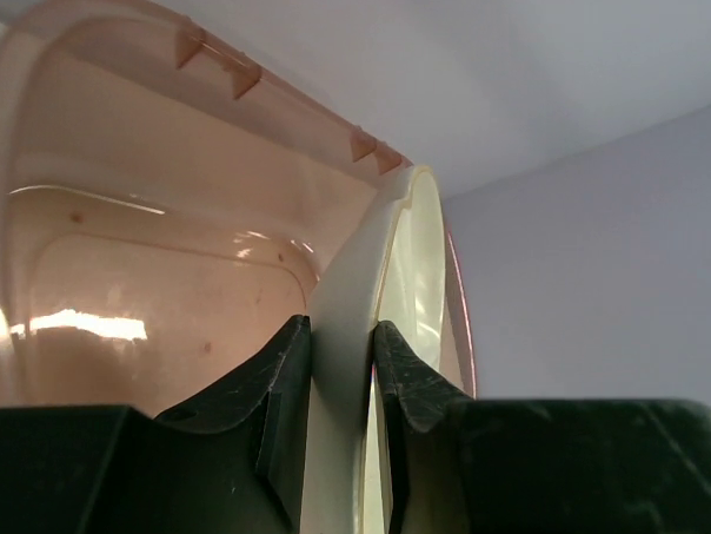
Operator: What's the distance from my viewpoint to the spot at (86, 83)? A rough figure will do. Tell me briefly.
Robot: It's roughly 256 mm from the lens.
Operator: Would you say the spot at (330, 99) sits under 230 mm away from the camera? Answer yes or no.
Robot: no
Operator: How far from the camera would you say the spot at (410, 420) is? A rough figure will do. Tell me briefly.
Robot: Somewhere near 66 mm.
